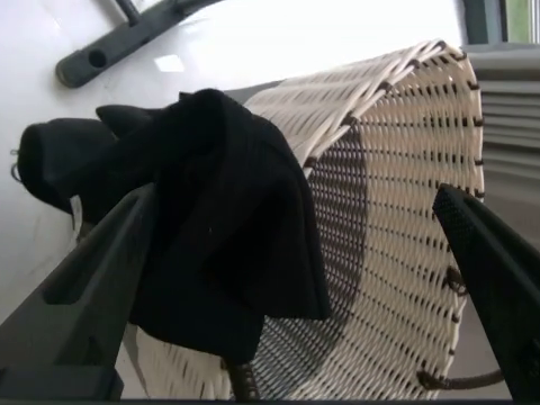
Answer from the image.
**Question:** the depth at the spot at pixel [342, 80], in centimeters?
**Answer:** roughly 26.8 cm

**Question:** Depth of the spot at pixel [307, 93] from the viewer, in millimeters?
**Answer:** roughly 273 mm

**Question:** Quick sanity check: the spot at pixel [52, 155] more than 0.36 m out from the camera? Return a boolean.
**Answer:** false

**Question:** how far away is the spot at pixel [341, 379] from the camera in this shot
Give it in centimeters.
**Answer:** roughly 48.8 cm

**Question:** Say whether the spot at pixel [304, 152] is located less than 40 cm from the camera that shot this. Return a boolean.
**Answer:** true

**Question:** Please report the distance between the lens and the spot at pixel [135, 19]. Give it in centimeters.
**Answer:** roughly 55.2 cm

